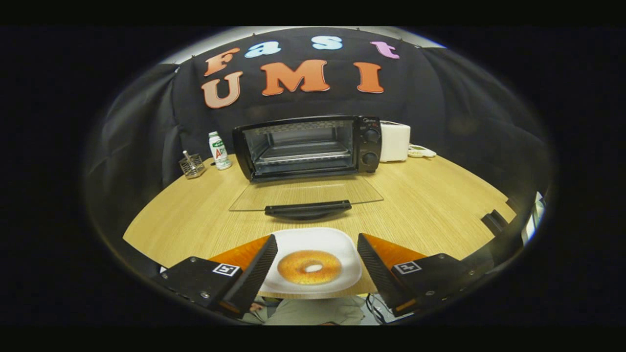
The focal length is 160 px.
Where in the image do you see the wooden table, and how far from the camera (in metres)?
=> (430, 206), 0.279 m
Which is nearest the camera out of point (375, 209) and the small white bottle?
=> point (375, 209)
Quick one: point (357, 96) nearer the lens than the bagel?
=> No
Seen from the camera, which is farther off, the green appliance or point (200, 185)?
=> No green appliance in this image
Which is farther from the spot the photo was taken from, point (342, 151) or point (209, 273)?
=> point (342, 151)
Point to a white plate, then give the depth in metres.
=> (337, 242), 0.224 m
